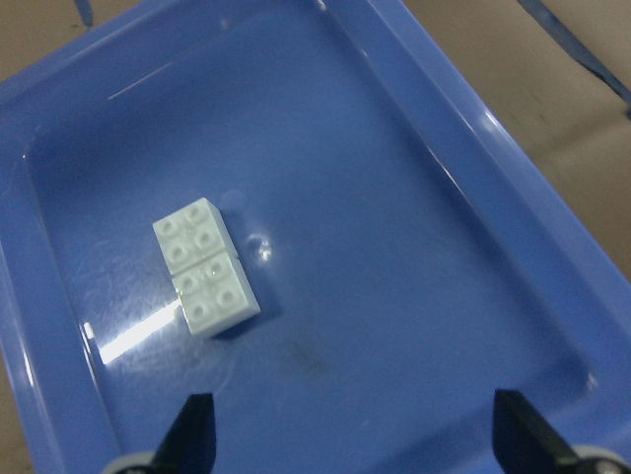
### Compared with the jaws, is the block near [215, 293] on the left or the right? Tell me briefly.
Left, I think.

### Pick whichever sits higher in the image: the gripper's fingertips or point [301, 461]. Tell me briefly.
The gripper's fingertips are higher in the image.

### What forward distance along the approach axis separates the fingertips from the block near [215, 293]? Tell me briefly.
6.7 centimeters along the approach axis.

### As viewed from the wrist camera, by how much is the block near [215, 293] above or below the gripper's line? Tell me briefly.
Nudge it 2.5 centimeters up.

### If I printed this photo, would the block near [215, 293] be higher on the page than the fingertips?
Yes.

